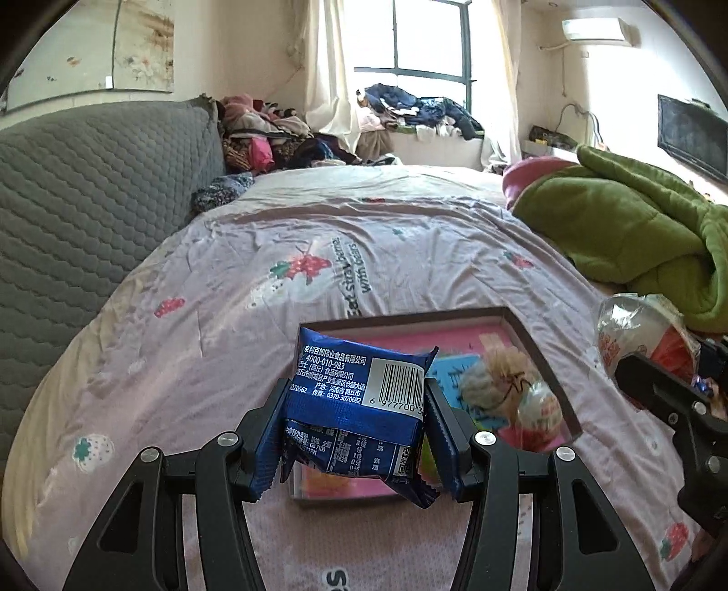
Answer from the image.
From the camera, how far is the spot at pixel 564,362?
12.7 inches from the camera.

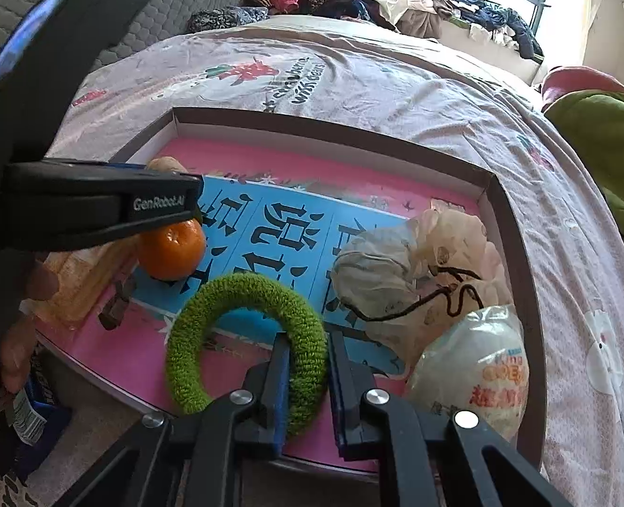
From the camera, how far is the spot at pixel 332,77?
14.5 inches from the camera.

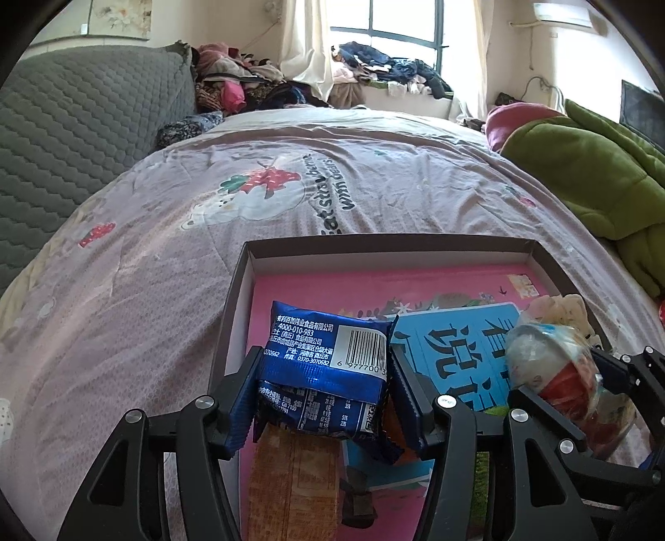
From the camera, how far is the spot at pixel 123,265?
8.4 inches from the camera.

